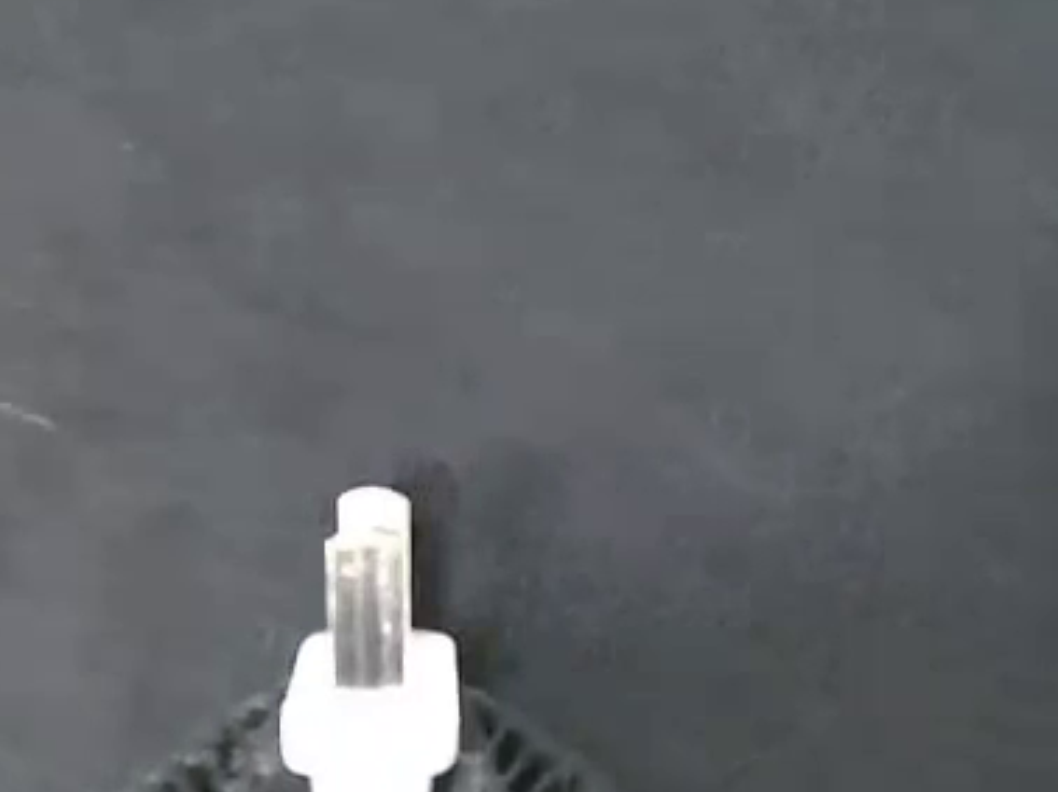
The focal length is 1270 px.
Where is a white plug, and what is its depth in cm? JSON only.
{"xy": [373, 706], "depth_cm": 10.9}
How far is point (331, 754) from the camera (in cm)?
10.8
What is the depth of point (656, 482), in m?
0.12
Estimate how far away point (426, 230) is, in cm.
11.6
